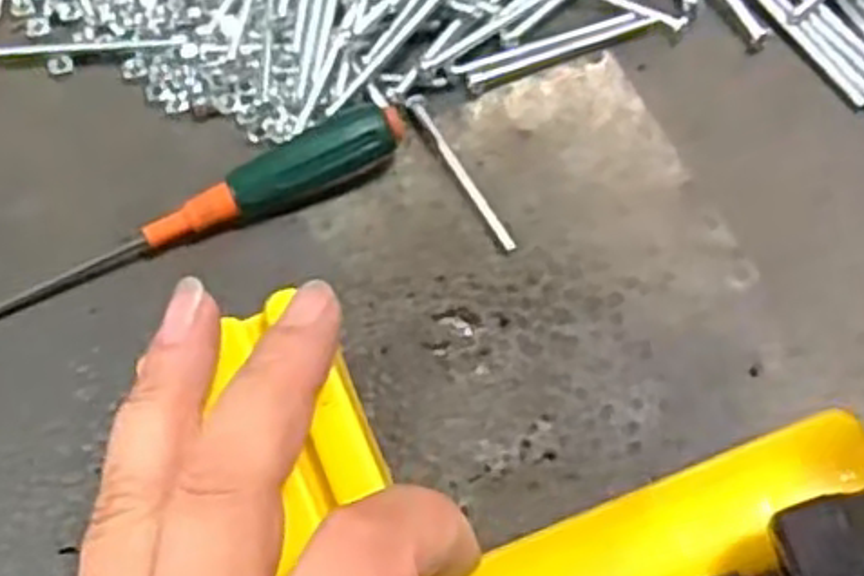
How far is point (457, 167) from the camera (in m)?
0.289
